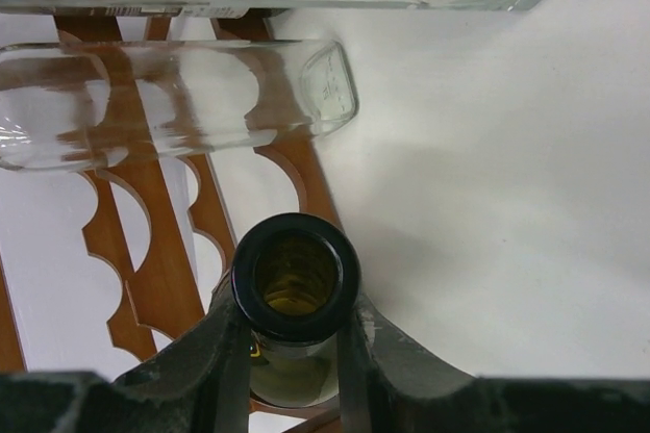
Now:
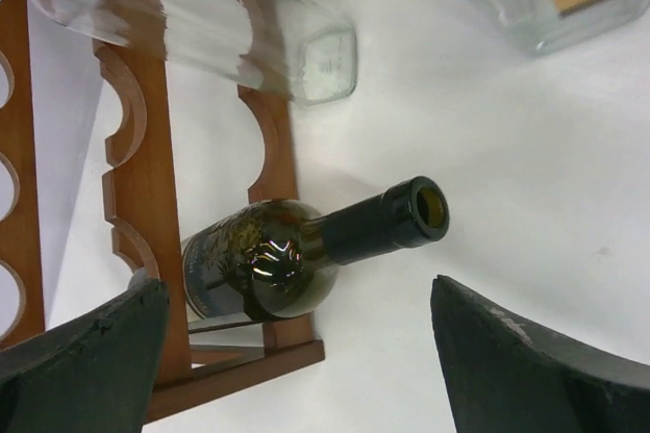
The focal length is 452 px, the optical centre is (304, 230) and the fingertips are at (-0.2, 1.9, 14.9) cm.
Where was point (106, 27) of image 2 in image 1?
[84, 154]
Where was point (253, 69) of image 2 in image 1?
[261, 130]
